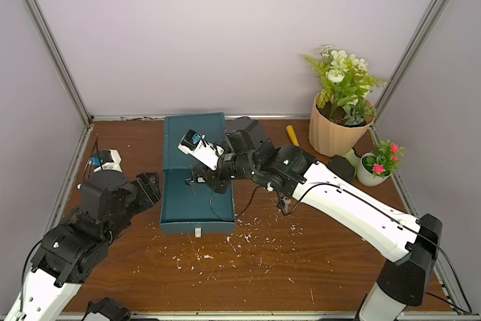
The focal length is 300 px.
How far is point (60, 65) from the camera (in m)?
1.045
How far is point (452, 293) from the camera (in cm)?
85.6
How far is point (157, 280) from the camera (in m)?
0.845
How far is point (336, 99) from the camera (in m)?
0.996
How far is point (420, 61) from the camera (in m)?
1.002
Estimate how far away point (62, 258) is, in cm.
43.7
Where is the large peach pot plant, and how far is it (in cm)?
(343, 113), 103.1 cm
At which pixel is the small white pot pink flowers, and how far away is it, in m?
(374, 168), 0.928 m
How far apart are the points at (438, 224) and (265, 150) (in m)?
0.281
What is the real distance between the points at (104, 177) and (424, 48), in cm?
105.7
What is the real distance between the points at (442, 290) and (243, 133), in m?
0.766
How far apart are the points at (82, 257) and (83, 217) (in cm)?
6.5
